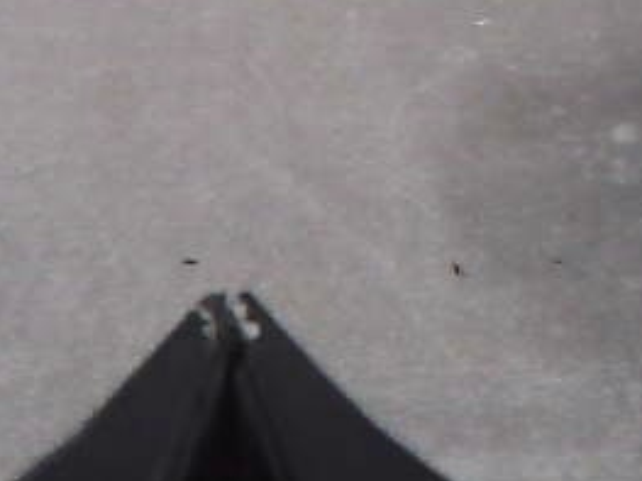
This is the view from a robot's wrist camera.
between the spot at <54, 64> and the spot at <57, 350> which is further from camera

spot at <54, 64>

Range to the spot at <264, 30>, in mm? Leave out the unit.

401

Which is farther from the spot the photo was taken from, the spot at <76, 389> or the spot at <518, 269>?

spot at <518, 269>

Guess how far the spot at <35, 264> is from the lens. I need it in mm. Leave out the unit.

303

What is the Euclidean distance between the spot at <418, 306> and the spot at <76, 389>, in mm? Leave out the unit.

92

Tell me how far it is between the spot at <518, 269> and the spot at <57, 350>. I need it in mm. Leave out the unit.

127

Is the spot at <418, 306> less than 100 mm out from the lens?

No.

